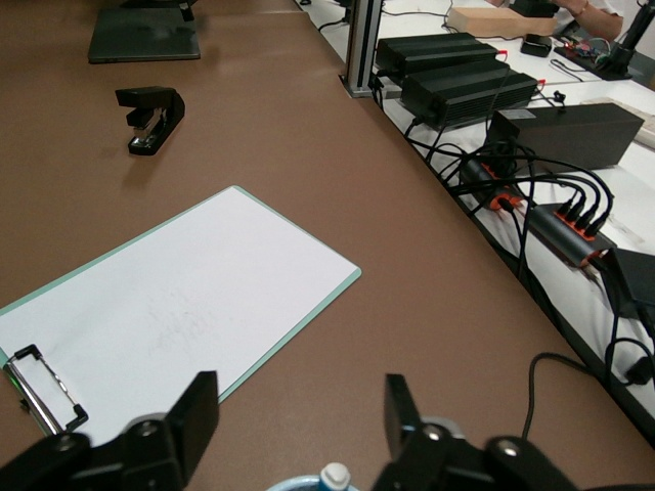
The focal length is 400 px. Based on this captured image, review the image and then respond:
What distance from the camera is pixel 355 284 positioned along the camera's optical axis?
437 mm

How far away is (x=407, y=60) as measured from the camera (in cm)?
79.0

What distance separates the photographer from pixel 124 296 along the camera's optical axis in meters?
0.398

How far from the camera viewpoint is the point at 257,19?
1.038 metres

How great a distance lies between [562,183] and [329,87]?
1.524 feet

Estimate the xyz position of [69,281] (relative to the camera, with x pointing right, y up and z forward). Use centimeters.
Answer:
(-26.9, -3.6, 40.5)

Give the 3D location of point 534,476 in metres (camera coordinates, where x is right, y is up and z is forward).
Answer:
(0.049, -0.054, 0.093)

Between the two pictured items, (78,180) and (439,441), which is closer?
(439,441)

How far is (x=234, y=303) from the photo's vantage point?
0.404m

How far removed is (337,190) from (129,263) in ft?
0.909

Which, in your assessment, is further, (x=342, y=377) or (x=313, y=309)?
(x=313, y=309)

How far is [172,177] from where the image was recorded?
54.4cm

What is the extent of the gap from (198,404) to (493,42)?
4.145 feet

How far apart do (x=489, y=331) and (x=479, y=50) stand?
713 mm

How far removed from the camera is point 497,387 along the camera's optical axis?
365 millimetres

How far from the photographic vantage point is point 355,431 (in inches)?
12.88

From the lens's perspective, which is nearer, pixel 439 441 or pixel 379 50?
pixel 439 441
